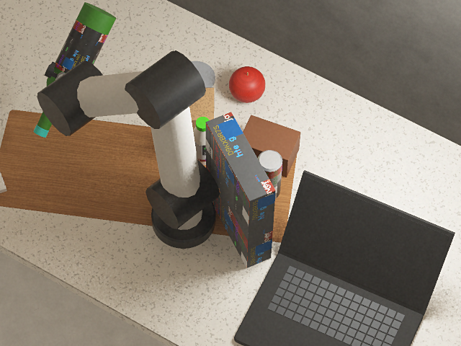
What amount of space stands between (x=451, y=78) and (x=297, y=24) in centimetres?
41.2

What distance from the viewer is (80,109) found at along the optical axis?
117.76 inches

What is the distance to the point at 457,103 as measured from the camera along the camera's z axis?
11.753 feet

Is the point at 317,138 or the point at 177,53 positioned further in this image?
the point at 317,138

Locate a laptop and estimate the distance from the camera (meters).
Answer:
(346,272), 3.218 meters

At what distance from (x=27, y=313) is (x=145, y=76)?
1.167 m

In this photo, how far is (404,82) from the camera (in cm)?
363.3

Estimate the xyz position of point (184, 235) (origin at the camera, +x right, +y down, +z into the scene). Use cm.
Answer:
(-9.8, 13.2, 325.3)

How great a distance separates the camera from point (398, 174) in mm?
3374

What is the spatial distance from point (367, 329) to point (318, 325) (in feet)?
0.337

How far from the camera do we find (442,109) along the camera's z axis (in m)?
3.635

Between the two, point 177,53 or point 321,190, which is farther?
point 321,190

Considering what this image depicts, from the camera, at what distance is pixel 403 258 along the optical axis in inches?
124.21

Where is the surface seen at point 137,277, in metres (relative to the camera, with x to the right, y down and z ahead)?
(-0.195, 0.221, 3.241)

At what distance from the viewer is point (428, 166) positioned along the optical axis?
3.385 metres

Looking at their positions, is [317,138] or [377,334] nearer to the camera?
[377,334]

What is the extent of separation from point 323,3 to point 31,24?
2.234 feet

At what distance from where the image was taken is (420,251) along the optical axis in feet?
10.283
